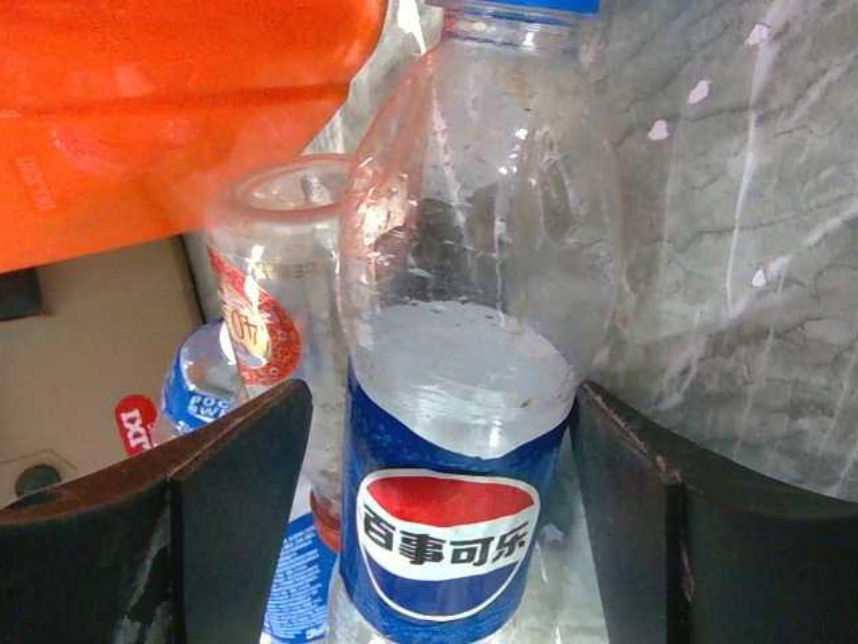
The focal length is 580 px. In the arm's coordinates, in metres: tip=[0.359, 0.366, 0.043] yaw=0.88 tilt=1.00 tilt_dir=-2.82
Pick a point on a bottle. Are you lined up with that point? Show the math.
Bottle: at (483, 222)
Spot straight below the gripper: (441, 392)
Gap right in the picture ≈ 0.025 m
Gap up in the picture ≈ 0.050 m
Picture right, in the arm's axes = (cos(yaw), sin(yaw)) = (cos(0.88), sin(0.88)) = (0.637, 0.771)
Picture up, in the arm's axes = (-sin(yaw), cos(yaw)) = (-0.771, 0.637)
Move = gap right × picture right + gap up × picture up = 0.025 × (0.637, 0.771) + 0.050 × (-0.771, 0.637) = (-0.023, 0.051) m
Goal = tip + move = (0.359, 0.366) + (-0.023, 0.051) = (0.336, 0.417) m
Distance to move = √((-0.023)² + 0.051²) = 0.056 m
Lined up (within 0.02 m)? 0.056 ≥ 0.02, so no
